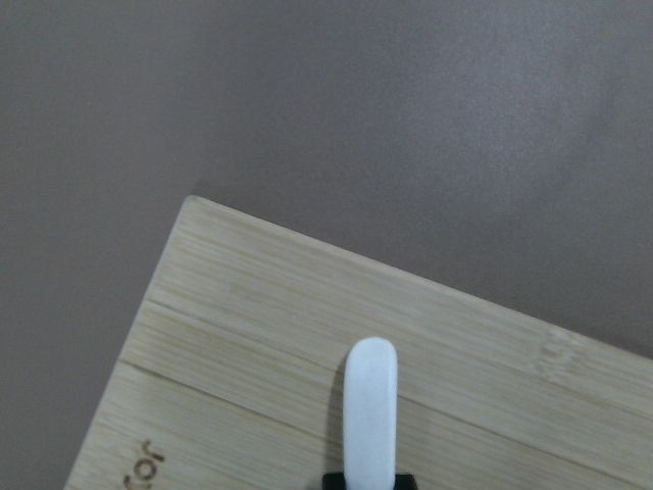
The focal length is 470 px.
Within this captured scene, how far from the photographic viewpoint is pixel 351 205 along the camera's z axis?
190 millimetres

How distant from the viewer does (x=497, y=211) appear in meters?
0.19

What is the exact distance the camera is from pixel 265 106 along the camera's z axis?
0.642 feet

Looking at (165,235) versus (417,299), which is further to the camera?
(165,235)

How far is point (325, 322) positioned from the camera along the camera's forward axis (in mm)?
167

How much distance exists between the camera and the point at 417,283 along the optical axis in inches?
6.64

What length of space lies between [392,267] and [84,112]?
0.14m

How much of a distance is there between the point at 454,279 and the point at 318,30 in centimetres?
11.8

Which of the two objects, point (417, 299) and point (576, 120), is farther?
point (576, 120)

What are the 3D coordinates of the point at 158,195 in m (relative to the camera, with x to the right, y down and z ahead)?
(-0.068, -0.019, 0.191)

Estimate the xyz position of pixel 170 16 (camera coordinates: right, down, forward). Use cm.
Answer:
(-6.7, -9.7, 20.1)

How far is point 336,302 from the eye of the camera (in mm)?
168

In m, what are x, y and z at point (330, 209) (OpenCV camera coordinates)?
(0.001, -0.014, 0.190)

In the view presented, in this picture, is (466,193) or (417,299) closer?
(417,299)

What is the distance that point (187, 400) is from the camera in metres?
0.16

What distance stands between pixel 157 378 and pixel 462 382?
106 millimetres

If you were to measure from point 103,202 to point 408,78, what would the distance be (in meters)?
0.14

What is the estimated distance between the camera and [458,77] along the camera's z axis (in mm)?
197

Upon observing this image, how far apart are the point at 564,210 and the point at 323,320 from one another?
0.351ft

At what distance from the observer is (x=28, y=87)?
0.647ft
